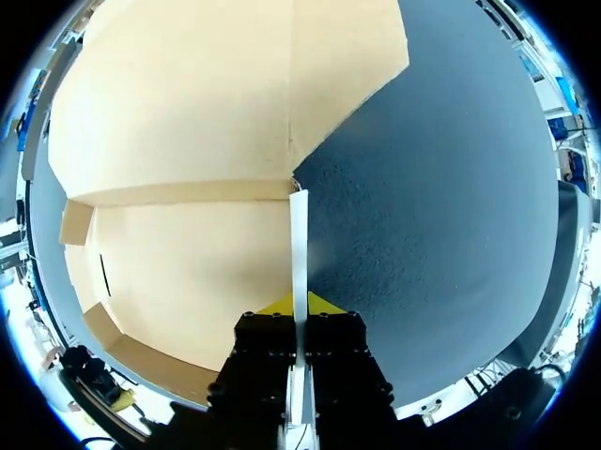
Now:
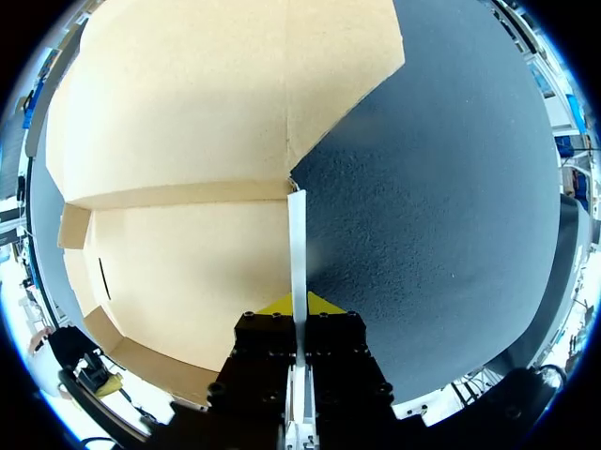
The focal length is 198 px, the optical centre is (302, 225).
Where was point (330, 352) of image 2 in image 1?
on the gripper
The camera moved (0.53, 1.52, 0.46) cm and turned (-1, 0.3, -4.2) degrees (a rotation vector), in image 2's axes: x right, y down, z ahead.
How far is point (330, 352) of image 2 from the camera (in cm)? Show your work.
In image 1: it moves with the camera, so can't triangulate
Depth by eye ≈ 6.0 cm
